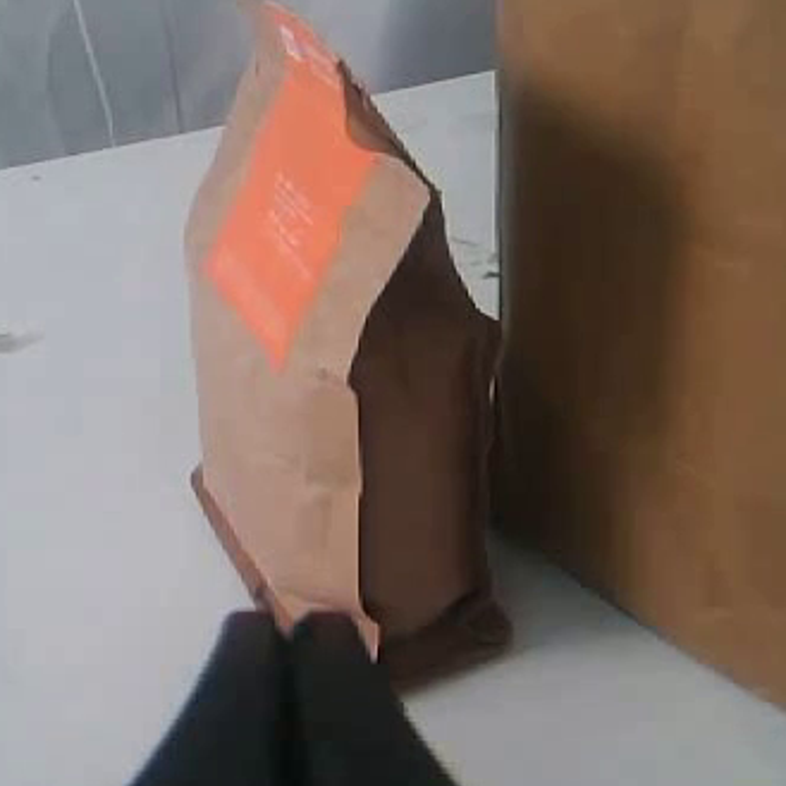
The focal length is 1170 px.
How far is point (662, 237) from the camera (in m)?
0.28
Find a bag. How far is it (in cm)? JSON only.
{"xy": [347, 349], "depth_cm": 27.4}
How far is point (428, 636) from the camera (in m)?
0.34
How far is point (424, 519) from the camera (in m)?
0.31
